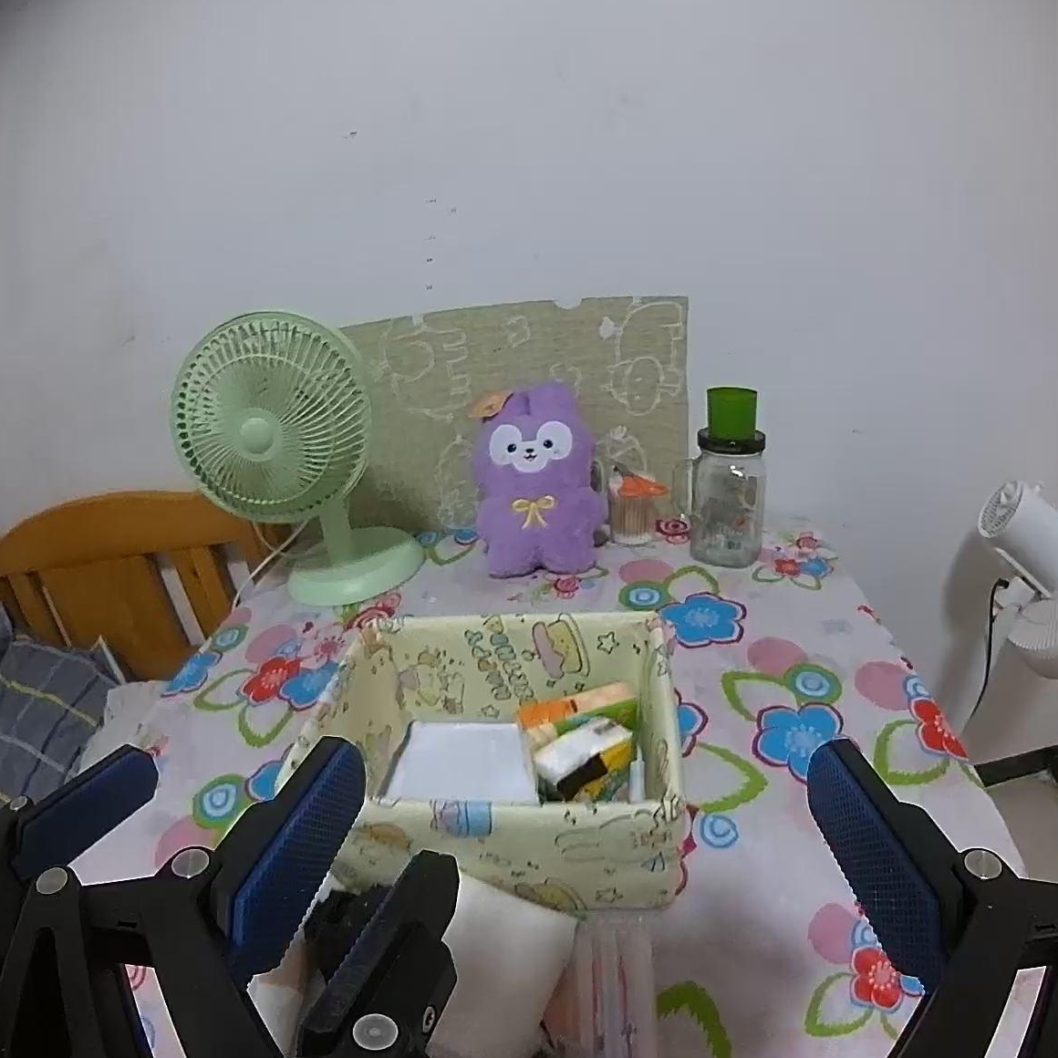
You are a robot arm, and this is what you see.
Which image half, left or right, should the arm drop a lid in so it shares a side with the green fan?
left
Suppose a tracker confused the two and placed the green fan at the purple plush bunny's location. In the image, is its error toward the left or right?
right
